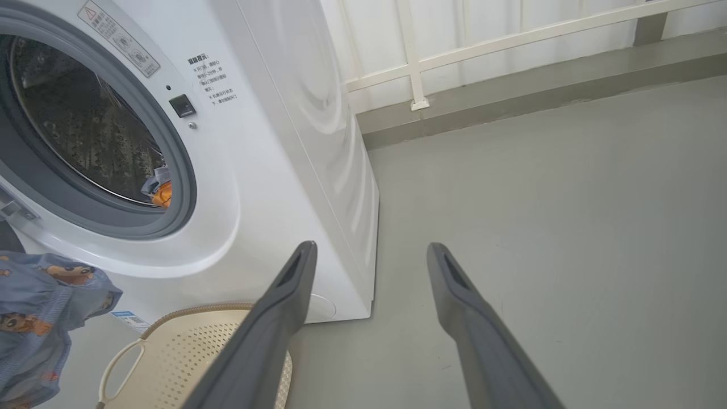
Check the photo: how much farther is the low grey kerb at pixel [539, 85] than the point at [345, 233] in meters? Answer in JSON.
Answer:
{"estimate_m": 0.457}
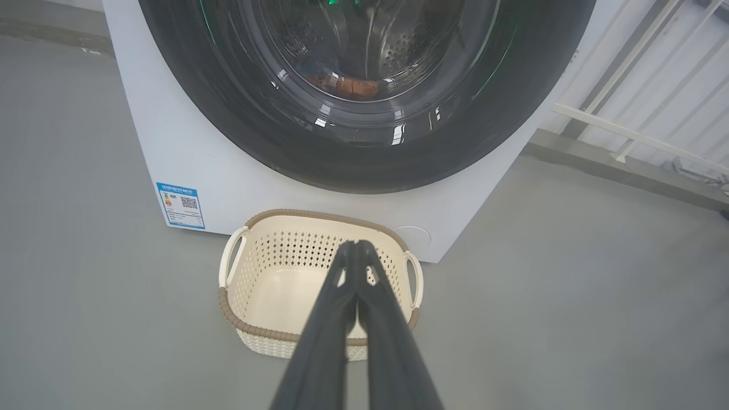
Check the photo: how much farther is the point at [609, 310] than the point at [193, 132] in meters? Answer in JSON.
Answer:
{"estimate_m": 0.286}
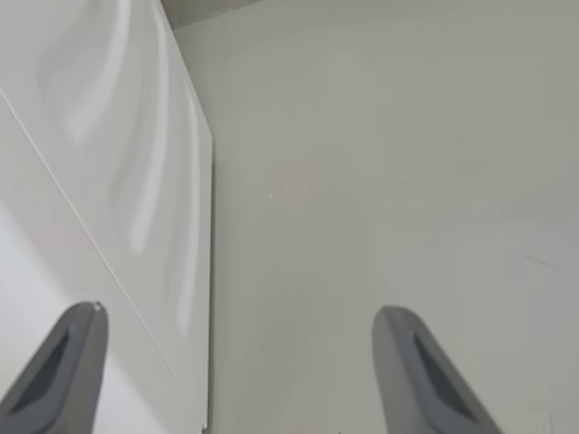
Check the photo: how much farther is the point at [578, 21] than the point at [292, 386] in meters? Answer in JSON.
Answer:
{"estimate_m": 0.222}
